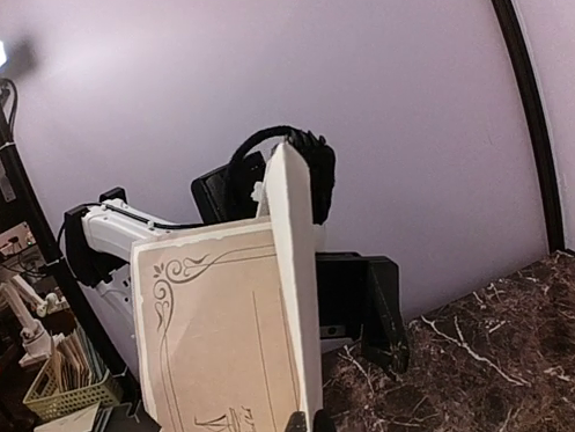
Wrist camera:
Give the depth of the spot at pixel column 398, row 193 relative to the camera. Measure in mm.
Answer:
720
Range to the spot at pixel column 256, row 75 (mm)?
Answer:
659
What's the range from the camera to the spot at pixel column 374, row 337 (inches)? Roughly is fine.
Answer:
9
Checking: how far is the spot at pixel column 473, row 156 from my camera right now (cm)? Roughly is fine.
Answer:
71
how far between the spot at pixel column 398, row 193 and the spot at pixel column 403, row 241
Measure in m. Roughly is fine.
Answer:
0.09
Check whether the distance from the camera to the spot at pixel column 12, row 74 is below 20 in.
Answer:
No
